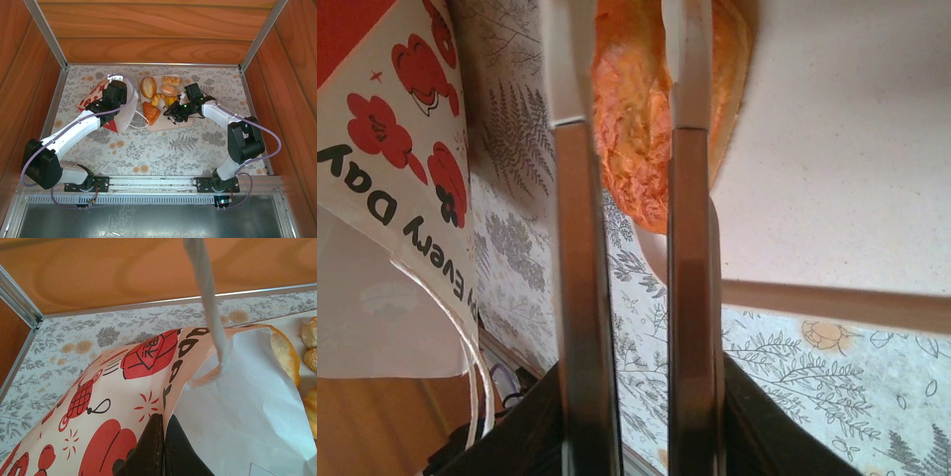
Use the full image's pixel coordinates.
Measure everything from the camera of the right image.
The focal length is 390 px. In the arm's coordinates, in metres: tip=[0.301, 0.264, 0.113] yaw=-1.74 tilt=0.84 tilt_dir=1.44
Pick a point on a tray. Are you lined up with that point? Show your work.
Tray: pixel (833, 149)
Spot straight below the gripper: (825, 239)
Gap right in the image ≈ -0.004 m
Gap up in the image ≈ 0.036 m
Image right, in the arm's axes = (cos(yaw), sin(yaw)) = (cos(-1.74), sin(-1.74)) = (-0.168, -0.986)
Image up, in the arm's axes = (-sin(yaw), cos(yaw)) = (0.986, -0.168)
Move = gap right · image right + gap up · image up = -0.004 · (-0.168, -0.986) + 0.036 · (0.986, -0.168) = (0.036, -0.002) m
Target = tip + move = (0.301, 0.264) + (0.036, -0.002) = (0.337, 0.262) m
Distance to move = √(0.036² + (-0.002)²) = 0.036 m
Lined up (within 0.02 m)? 0.036 ≥ 0.02, so no
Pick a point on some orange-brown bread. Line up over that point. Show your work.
Orange-brown bread: pixel (634, 129)
Spot straight below the gripper: (825, 239)
Gap right in the image ≈ -0.073 m
Gap up in the image ≈ 0.038 m
Image right, in the arm's axes = (cos(yaw), sin(yaw)) = (cos(-1.74), sin(-1.74)) = (-0.168, -0.986)
Image up, in the arm's axes = (-sin(yaw), cos(yaw)) = (0.986, -0.168)
Move = gap right · image right + gap up · image up = -0.073 · (-0.168, -0.986) + 0.038 · (0.986, -0.168) = (0.050, 0.066) m
Target = tip + move = (0.301, 0.264) + (0.050, 0.066) = (0.351, 0.330) m
Distance to move = √(0.050² + 0.066²) = 0.083 m
Lined up already (within 0.02 m)? 0.083 ≥ 0.02, so no
